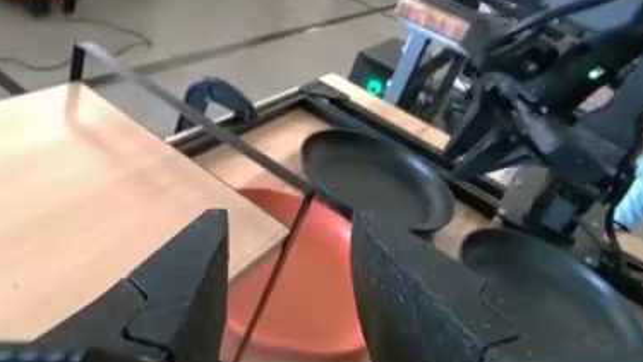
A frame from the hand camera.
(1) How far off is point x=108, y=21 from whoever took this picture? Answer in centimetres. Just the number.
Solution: 281.4
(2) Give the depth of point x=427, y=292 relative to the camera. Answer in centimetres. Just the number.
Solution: 7.6
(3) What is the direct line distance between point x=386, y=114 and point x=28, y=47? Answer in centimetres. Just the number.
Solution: 210.8
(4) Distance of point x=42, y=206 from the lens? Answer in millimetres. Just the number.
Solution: 275
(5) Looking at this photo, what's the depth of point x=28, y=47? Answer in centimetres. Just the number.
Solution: 235.3
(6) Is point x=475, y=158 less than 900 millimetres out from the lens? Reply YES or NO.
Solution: YES
